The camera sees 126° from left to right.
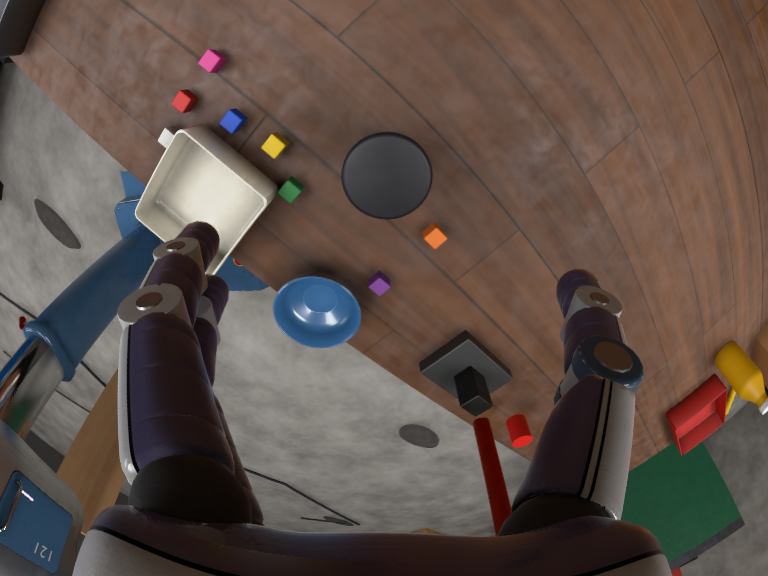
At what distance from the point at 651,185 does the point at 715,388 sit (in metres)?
0.729

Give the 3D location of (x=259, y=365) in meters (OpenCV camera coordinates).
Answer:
(-0.665, 0.414, 1.751)

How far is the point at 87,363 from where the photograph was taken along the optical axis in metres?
1.803

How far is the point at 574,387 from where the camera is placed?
0.233ft

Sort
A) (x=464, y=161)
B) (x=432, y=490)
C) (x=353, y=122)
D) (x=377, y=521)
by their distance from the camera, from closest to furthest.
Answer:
(x=353, y=122)
(x=464, y=161)
(x=432, y=490)
(x=377, y=521)

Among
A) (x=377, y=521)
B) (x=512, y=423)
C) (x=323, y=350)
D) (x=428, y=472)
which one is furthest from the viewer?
(x=377, y=521)

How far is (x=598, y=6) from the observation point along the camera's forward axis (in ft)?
0.897

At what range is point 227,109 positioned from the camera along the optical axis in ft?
1.154

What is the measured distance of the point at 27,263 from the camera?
4.468 feet

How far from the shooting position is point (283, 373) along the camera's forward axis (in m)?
1.782

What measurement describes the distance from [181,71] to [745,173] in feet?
3.017

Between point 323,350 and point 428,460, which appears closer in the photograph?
point 323,350

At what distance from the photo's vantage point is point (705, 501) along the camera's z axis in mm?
1085

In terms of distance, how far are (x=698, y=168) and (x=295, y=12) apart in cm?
62.3

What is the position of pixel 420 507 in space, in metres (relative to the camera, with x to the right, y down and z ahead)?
(0.343, 2.063, 2.820)

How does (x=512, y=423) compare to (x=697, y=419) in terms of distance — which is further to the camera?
(x=697, y=419)

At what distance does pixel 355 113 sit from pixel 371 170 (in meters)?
0.141

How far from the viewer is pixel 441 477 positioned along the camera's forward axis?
246.8 cm

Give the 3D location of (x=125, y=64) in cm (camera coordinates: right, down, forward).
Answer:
(-33.8, -29.2, 30.0)

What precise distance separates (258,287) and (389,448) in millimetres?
1524

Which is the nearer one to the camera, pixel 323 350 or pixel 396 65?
pixel 396 65

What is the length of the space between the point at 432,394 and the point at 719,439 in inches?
191.91

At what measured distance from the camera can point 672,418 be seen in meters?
0.705
